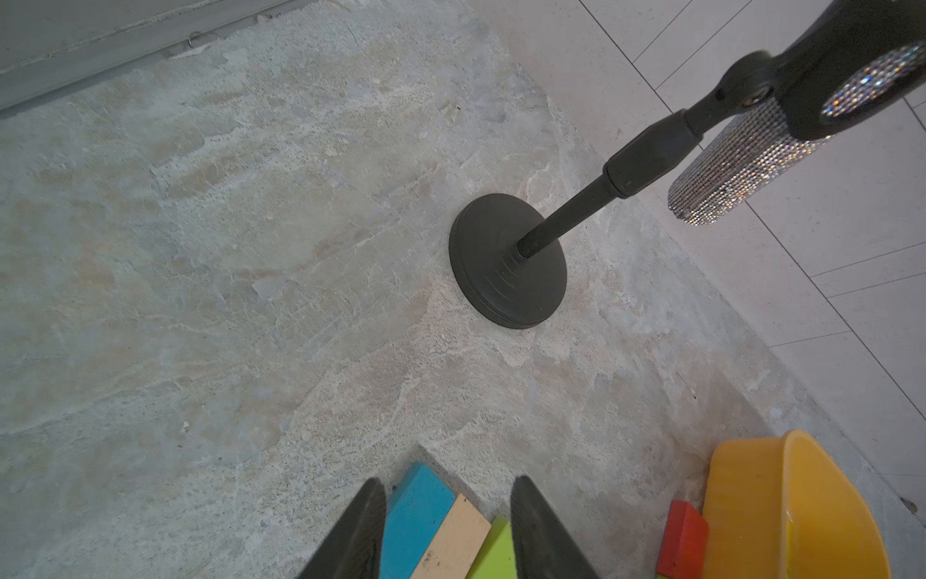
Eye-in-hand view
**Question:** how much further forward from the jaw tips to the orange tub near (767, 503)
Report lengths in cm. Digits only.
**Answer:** 9.8

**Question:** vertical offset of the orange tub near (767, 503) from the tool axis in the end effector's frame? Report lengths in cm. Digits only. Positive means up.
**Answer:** -15.8

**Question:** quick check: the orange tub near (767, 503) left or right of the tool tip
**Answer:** right

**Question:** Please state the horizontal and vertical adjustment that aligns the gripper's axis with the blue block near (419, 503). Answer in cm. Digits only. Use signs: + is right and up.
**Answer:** -1.7, -8.9

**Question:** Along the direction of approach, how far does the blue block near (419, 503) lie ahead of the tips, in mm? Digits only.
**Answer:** 53

